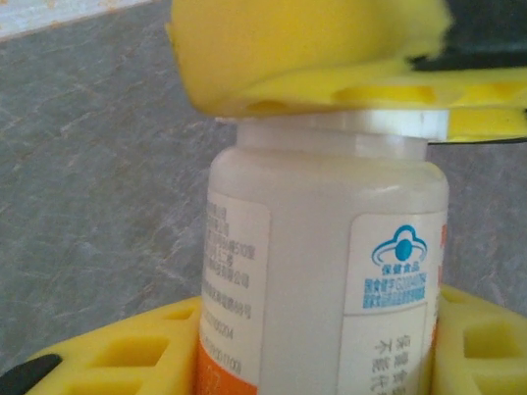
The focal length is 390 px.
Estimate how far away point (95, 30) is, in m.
0.46
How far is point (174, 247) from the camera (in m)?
0.30
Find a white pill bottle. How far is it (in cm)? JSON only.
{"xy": [328, 202], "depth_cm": 5.4}
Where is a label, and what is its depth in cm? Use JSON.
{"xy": [395, 250], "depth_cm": 5.5}
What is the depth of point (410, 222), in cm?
5.6
